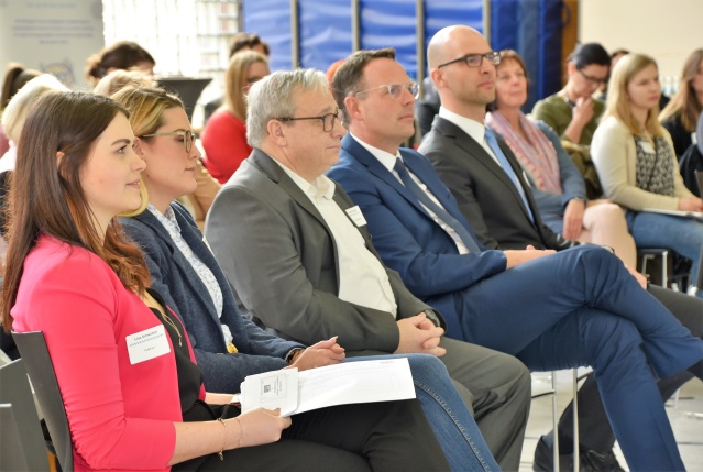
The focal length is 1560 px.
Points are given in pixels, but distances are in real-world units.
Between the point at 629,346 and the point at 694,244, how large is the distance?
2.90 metres

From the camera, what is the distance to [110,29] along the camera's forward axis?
15.6m

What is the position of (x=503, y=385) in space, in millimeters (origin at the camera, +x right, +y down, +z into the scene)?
(408, 402, 4196)

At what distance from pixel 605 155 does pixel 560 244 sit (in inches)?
74.4

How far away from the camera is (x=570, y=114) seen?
30.4ft

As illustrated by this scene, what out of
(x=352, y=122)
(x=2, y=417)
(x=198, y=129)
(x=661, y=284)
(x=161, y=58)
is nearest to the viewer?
(x=2, y=417)

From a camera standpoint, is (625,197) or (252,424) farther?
(625,197)

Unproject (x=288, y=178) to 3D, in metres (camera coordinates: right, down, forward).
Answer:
(-0.17, -0.16, 4.31)

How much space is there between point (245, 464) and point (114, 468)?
12.9 inches

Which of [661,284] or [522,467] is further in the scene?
[661,284]

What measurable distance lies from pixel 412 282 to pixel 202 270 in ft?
4.13

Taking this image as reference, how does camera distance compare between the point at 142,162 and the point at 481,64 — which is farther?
the point at 481,64

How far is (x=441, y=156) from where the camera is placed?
222 inches

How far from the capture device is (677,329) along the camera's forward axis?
4.61 m

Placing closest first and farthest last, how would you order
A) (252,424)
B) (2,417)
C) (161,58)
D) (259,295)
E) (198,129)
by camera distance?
(2,417)
(252,424)
(259,295)
(198,129)
(161,58)

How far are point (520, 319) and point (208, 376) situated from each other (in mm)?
1450

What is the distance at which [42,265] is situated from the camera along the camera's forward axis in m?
2.54

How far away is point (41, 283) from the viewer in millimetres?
2488

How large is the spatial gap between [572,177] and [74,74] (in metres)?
4.38

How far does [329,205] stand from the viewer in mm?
4471

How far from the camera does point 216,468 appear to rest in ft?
9.26

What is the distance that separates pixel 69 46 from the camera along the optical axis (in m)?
10.4

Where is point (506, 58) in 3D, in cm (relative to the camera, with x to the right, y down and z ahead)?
(75, -86, 759)
